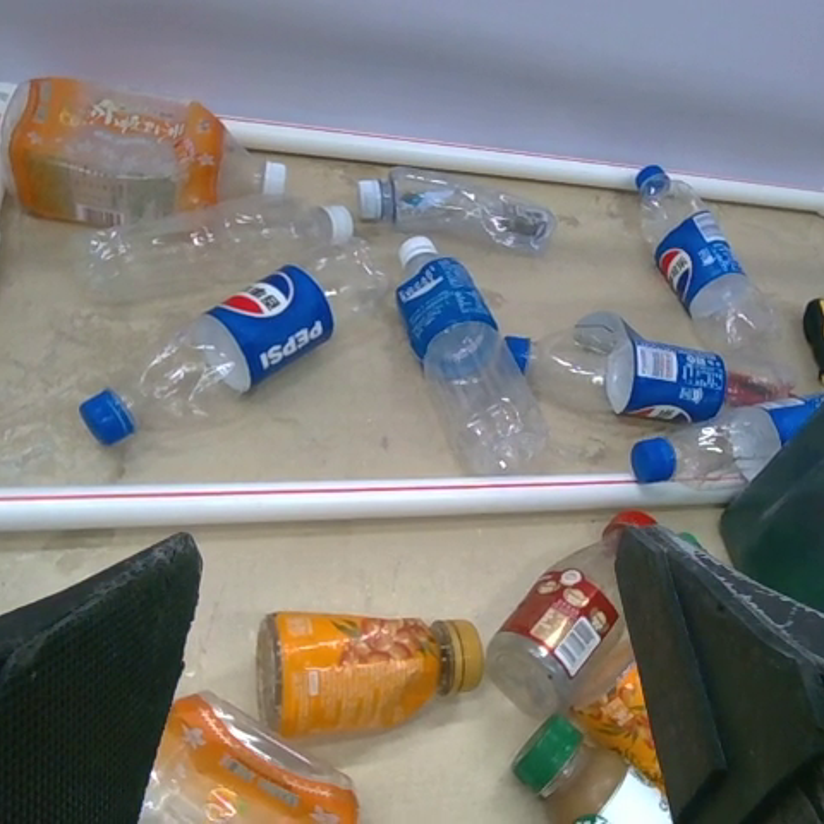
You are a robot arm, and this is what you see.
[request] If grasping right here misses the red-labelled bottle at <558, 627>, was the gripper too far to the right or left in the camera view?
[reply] left
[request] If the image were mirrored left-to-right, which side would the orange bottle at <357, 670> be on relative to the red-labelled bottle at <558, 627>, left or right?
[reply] right
